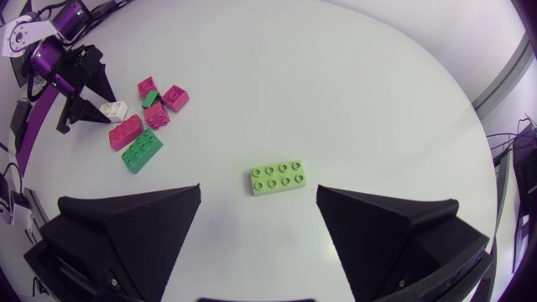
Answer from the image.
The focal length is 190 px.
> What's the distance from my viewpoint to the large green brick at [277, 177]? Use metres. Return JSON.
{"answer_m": 0.216}
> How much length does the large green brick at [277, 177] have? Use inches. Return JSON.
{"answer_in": 2.4}
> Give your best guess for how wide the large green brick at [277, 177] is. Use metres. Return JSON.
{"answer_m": 0.033}
